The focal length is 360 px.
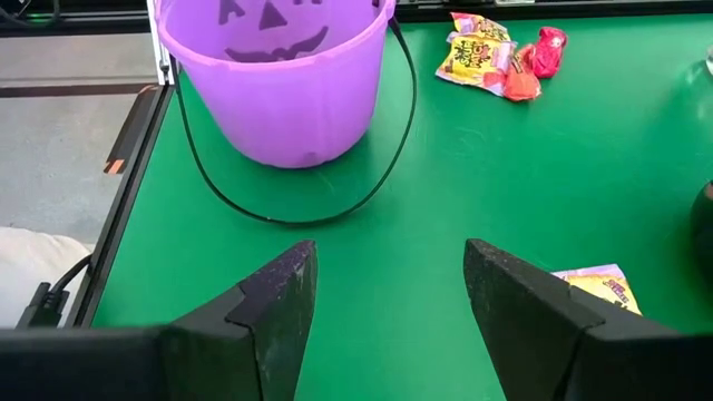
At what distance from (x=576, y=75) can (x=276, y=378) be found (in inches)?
18.65

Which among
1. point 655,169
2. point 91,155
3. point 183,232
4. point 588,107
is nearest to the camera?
point 183,232

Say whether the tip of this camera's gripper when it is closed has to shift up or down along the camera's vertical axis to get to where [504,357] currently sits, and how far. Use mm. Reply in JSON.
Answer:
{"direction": "down", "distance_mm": 19}

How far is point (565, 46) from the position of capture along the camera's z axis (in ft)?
1.462

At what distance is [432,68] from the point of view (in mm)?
425

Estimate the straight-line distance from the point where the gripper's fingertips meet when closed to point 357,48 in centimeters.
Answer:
17.0

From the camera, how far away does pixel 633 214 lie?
1.025 ft

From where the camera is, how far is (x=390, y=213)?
1.042 feet

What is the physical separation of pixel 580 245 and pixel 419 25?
1.106 feet

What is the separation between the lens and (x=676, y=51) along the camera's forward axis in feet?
1.428

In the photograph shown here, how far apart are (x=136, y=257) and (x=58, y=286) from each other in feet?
0.180

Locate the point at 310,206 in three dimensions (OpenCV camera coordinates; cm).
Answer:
(-3.9, 0.7, 32.2)

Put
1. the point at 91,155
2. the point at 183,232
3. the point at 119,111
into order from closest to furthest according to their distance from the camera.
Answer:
the point at 183,232, the point at 91,155, the point at 119,111

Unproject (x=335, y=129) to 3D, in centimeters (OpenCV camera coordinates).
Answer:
(-1.5, -5.5, 29.1)

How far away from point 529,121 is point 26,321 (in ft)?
1.465

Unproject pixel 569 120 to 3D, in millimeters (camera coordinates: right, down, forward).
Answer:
(225, -81, 375)

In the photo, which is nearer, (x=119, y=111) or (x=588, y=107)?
(x=588, y=107)

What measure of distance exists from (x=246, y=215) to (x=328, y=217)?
0.072m

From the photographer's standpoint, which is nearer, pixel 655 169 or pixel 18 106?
pixel 655 169

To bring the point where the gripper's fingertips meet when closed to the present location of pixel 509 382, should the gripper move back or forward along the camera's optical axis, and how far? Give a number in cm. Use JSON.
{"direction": "back", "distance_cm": 2.7}

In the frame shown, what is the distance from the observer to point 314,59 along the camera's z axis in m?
0.222

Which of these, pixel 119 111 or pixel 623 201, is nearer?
pixel 623 201

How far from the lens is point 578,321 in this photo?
60mm

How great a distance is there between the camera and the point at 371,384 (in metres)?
0.244

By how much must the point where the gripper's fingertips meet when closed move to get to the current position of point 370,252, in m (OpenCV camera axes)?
(0.002, 0.026, 0.189)

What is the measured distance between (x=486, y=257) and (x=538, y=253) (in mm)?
238

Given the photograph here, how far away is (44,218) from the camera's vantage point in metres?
1.268
